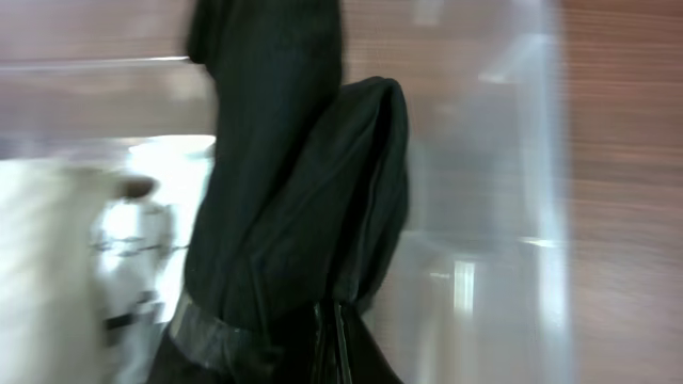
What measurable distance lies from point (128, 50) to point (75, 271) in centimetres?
16.5

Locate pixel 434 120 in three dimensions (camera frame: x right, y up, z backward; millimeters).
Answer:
(65, 48, -234)

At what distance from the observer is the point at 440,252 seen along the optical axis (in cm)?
22.4

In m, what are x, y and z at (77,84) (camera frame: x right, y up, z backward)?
(-0.192, 0.078, -0.253)

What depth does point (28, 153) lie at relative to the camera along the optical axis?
0.248m

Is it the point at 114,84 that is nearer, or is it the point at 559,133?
the point at 559,133

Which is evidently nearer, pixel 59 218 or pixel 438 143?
pixel 59 218

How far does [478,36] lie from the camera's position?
0.786 feet

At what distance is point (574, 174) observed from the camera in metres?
0.224

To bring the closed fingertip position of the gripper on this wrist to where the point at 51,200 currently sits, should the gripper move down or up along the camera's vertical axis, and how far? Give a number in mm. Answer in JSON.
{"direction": "up", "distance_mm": 30}

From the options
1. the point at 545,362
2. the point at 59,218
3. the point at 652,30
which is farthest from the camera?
the point at 652,30

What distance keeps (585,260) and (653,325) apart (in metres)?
0.054

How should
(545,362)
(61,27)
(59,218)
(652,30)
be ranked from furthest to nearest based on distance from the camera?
(61,27)
(652,30)
(545,362)
(59,218)

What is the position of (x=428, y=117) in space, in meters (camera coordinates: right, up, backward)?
(0.061, 0.049, -0.235)

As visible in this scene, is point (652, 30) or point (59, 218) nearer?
point (59, 218)

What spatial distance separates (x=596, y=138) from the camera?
22.6 cm

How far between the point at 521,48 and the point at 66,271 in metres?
0.307

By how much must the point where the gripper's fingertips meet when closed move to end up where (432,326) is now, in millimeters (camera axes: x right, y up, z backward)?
(60, -52, -124)

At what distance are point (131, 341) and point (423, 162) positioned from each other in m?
0.205

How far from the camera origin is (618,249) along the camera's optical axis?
0.217m

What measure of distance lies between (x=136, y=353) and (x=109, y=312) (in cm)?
2.8

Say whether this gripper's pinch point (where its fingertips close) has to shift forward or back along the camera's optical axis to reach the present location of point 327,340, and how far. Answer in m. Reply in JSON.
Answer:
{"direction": "back", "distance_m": 0.022}

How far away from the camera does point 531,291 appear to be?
0.218 meters

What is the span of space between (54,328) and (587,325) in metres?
0.299

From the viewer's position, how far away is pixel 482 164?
229 millimetres

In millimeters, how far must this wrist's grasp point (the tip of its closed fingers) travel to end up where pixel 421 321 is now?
144

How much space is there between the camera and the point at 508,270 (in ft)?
0.722
